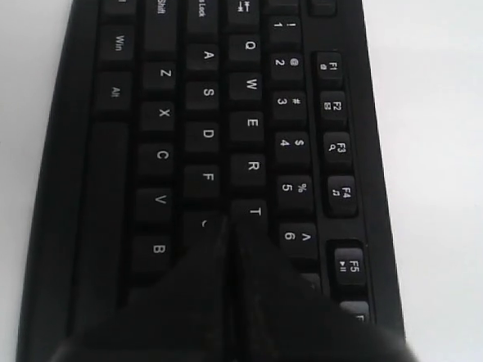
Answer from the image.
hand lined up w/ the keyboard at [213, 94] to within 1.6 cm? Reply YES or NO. NO
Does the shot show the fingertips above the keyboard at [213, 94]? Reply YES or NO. NO
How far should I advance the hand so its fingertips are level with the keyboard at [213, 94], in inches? ~2.9 in
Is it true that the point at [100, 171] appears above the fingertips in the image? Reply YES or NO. YES
